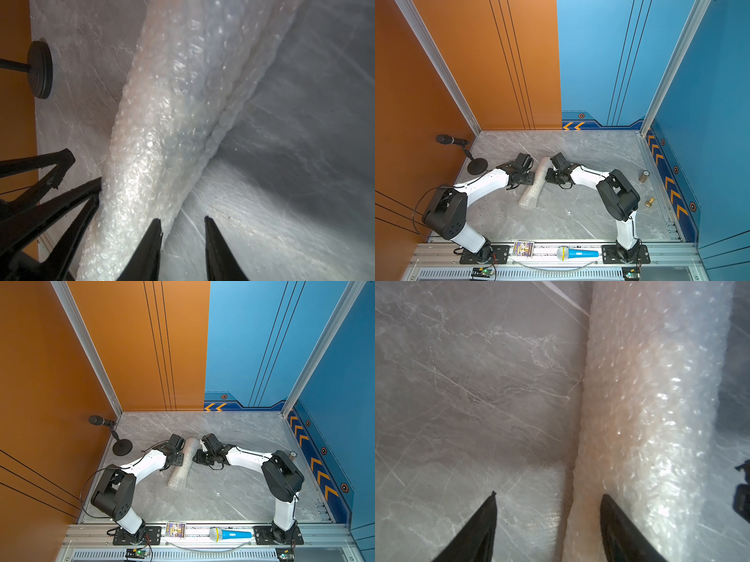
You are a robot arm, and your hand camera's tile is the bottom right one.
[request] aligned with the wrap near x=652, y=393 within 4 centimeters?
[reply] no
